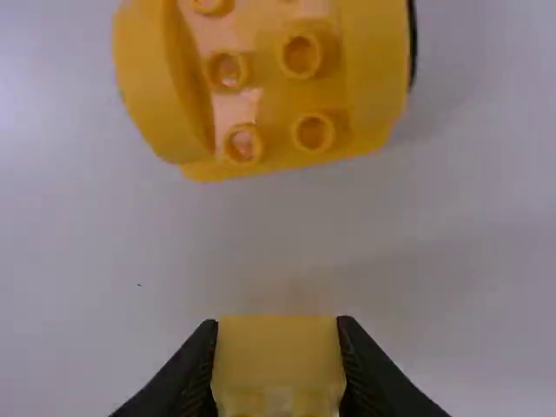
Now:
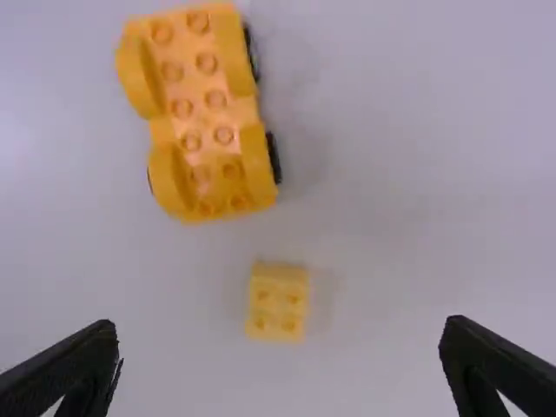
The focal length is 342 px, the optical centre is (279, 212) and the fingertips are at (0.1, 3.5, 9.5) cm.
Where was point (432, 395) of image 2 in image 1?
out of view
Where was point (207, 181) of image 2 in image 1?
[249, 85]
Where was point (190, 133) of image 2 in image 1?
out of view
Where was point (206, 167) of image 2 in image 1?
[249, 52]
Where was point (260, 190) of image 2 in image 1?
[371, 101]
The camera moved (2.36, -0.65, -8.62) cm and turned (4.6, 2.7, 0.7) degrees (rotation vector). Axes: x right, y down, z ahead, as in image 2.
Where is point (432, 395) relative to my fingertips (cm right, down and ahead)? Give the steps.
Match in image 1: out of view, so can't triangulate
Depth ≈ 22.3 cm
Right of the camera ≈ 10.1 cm
Down from the camera ≈ 12.1 cm
Offset = (right, down, depth) - fingertips = (10.1, 12.1, 22.3) - (0.1, 3.5, 9.5) = (10.0, 8.6, 12.8) cm
Is that point where the fingertips would close? no
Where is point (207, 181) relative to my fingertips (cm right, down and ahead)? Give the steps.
Match in image 1: (249, 85)
Lens distortion: small
Without the rotation = (249, 85) rotated by (-4.6, -2.7, -0.7) degrees = (232, 115)
Shift in y = 115 - 181 = -66 px
Pixels from centre = 115 - 212 = -97 px
Depth = (focal length * move down - pixels from centre * move ahead) / shift = (342 * (-0.65) - (-97) * (-8.62)) / (-66) = (-222.3 - 836.14) / (-66) = -1058.44 / (-66) = 16.0 cm
Right of the camera = (x - centre x) * depth / focal length = (207 - 279) * 16.0 / 342 = -3.4 cm
Down from the camera = (y - centre y) * depth / focal length = (181 - 212) * 16.0 / 342 = -1.5 cm
Offset = (right, down, depth) - fingertips = (-3.4, -1.5, 16.0) - (0.1, 3.5, 9.5) = (-3.5, -5.0, 6.5) cm
Is that point where the fingertips would close? no
